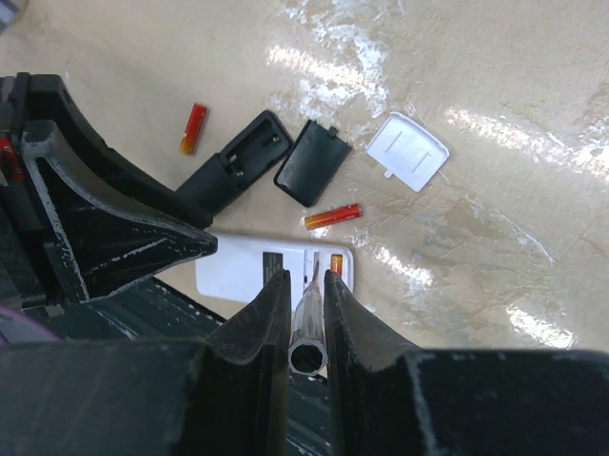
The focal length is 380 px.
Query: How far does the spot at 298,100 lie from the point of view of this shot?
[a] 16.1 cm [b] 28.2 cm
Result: b
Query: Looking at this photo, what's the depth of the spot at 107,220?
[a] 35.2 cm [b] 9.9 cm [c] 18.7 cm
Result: c
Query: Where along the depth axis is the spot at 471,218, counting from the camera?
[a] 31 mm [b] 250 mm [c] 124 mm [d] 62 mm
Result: b
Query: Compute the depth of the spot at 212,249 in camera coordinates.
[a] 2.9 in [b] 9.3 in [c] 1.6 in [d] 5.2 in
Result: b
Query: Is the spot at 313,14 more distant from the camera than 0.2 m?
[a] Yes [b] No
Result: a
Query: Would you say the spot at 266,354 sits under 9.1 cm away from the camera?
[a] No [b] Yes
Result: b
